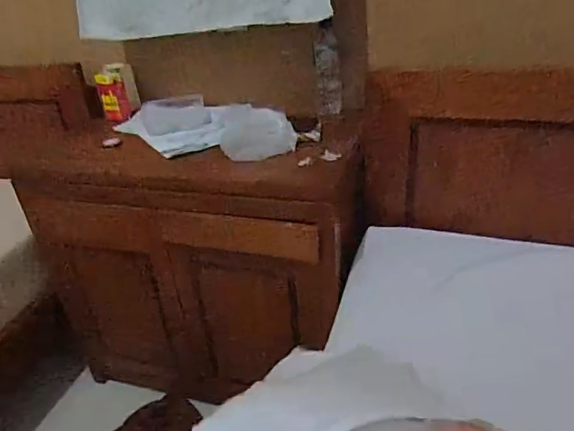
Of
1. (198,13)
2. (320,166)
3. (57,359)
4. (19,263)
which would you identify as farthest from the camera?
(57,359)

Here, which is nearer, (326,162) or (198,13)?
(326,162)

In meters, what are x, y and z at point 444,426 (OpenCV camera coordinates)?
(0.118, 0.158, 0.356)

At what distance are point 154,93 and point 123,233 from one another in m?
0.413

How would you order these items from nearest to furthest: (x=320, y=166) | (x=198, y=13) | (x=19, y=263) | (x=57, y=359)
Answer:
1. (x=320, y=166)
2. (x=198, y=13)
3. (x=19, y=263)
4. (x=57, y=359)

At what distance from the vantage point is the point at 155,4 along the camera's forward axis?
103.5 centimetres

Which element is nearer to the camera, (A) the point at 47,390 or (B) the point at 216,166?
(B) the point at 216,166

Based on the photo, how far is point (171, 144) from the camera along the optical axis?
1.078 meters

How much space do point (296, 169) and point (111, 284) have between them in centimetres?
65.1

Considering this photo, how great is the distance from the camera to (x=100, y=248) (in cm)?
118.3

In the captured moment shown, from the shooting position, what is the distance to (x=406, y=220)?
3.660 ft

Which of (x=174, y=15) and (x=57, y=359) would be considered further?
(x=57, y=359)

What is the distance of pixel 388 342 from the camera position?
0.830 m

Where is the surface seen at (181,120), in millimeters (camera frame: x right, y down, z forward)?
(-272, -244, 1198)

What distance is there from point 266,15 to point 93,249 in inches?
28.10

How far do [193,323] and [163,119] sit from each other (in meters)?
0.526

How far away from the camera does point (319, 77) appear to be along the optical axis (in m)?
1.150

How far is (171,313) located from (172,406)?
0.761 feet

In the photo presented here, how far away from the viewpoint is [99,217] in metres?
1.132

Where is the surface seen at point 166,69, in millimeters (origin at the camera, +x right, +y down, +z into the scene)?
(-323, -390, 1247)

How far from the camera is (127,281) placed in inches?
48.38

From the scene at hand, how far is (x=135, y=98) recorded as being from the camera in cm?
137.6

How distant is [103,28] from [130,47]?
0.502 feet
